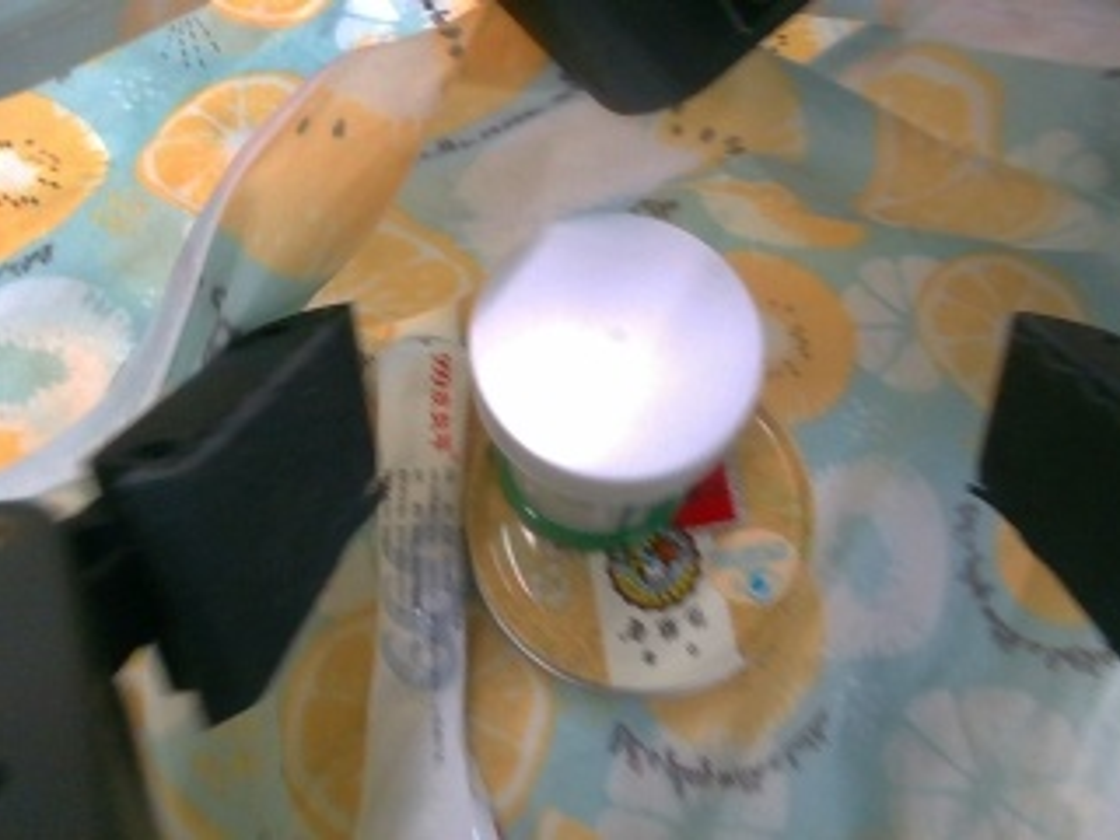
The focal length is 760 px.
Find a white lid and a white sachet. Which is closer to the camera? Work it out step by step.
White lid: pixel (617, 358), depth ≈ 10.4 cm
White sachet: pixel (418, 526), depth ≈ 14.7 cm
Depths: 10.4 < 14.7
Answer: white lid
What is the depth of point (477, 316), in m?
0.105
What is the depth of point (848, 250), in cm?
20.5
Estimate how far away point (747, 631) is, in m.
0.144
